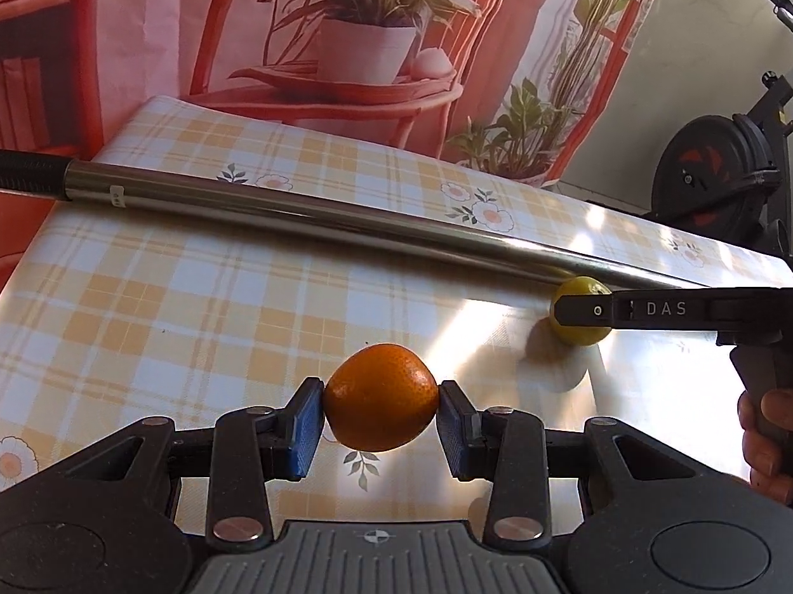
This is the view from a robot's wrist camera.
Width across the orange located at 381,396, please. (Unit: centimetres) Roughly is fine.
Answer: 3
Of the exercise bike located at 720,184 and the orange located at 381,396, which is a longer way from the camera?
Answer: exercise bike
